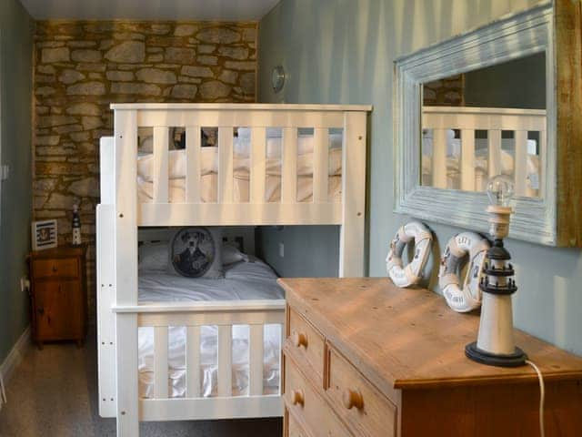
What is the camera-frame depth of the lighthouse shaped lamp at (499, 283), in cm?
125.7
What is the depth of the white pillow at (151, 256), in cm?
459.0
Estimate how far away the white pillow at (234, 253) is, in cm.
464.5
